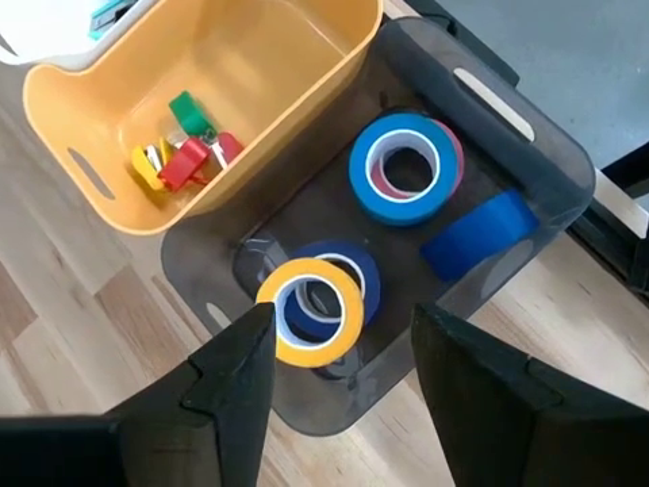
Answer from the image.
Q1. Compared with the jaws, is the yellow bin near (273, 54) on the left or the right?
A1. Left

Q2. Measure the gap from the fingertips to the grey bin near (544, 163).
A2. 181 millimetres

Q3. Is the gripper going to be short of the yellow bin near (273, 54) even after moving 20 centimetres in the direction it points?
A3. Yep

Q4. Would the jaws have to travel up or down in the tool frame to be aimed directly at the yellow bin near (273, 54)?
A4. Up

